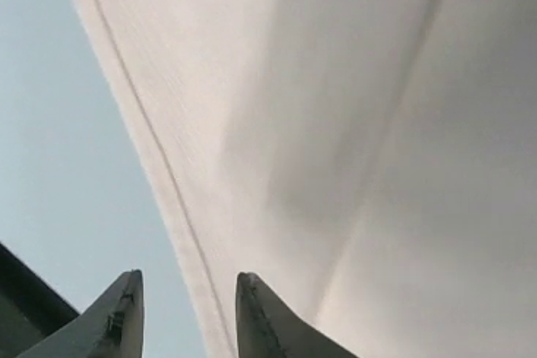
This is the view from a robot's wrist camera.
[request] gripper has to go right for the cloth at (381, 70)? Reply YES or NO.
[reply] YES
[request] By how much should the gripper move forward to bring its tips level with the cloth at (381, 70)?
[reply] 0.038 m
